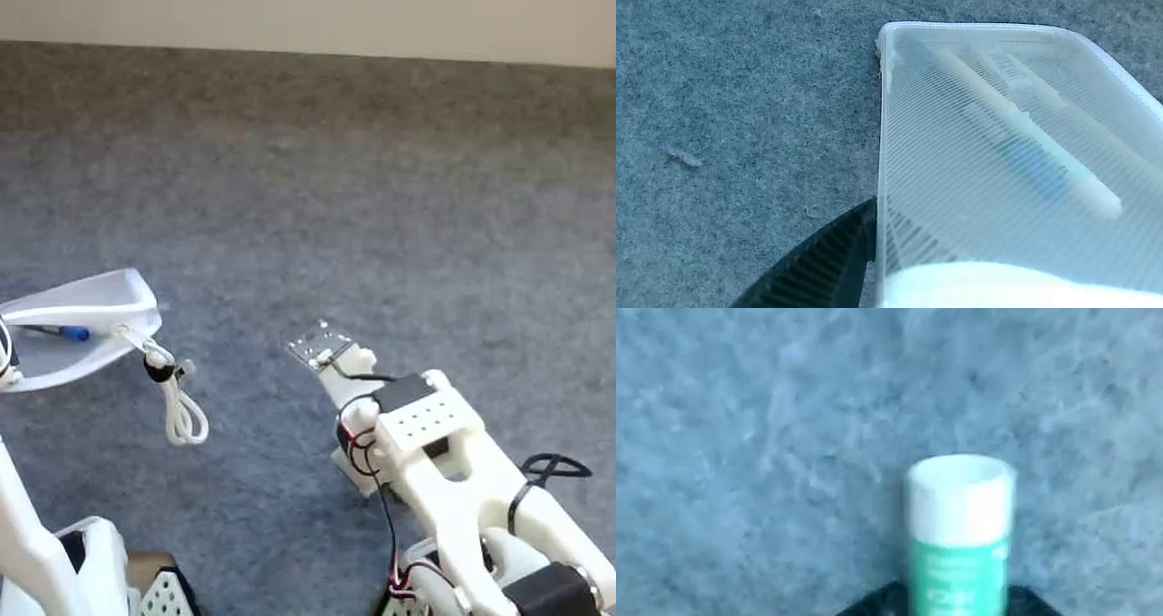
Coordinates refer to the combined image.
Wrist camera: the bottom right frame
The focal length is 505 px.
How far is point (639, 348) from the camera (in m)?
0.098
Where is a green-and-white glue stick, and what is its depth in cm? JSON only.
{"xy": [958, 527], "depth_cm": 9.2}
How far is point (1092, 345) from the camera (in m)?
0.097
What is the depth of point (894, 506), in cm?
11.1
